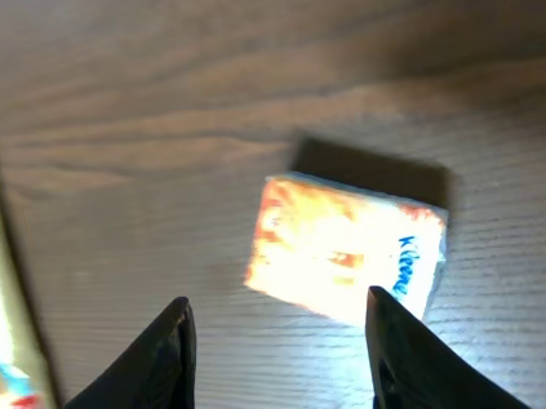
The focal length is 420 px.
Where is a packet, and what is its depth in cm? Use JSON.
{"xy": [346, 239], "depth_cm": 16.4}
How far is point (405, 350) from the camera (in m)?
0.069
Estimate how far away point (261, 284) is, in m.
0.181
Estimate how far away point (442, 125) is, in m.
0.170
